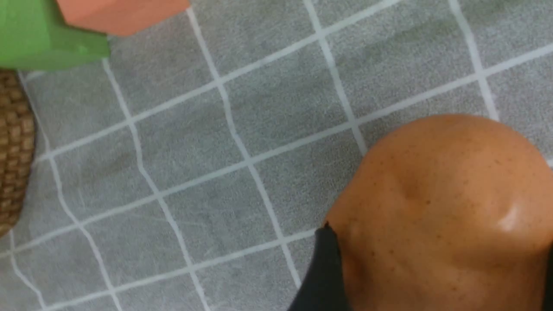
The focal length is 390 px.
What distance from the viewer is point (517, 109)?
0.14 metres

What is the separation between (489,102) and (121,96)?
157 mm

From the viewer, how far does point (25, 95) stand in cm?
19.6

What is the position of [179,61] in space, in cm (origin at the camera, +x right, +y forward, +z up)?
(-4.7, 17.4, 4.5)

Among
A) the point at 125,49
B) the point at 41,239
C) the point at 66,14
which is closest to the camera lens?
the point at 66,14

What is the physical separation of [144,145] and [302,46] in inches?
3.43

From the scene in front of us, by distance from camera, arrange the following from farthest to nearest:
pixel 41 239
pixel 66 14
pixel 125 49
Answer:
pixel 41 239, pixel 125 49, pixel 66 14

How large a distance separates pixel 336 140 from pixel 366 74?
0.094 ft

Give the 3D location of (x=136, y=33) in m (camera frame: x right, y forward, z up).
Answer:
(-0.066, 0.177, 0.058)

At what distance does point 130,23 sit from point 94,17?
0.02 m

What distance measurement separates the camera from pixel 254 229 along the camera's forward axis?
7.04 inches

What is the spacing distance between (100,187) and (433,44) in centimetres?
16.4

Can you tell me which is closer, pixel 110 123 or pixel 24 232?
pixel 110 123

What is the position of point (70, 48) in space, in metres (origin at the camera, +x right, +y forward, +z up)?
(-0.087, 0.159, 0.046)

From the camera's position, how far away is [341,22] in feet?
0.51

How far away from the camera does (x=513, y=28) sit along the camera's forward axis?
0.14 m

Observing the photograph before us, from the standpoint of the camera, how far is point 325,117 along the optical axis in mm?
162

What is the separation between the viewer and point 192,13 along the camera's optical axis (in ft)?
0.55

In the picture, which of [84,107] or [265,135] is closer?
[265,135]

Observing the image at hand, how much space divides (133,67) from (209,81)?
3.8 cm

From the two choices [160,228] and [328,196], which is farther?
[160,228]

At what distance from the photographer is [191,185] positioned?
18.2 centimetres

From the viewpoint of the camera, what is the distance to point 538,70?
0.14 meters
